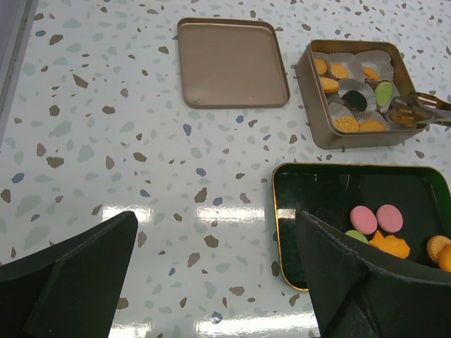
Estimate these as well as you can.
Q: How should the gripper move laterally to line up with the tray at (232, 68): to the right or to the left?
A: Right.
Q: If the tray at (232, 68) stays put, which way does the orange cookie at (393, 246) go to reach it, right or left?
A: Left.
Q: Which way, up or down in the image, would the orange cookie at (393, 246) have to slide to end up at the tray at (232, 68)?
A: Up.
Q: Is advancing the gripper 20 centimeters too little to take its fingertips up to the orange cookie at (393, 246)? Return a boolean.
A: False
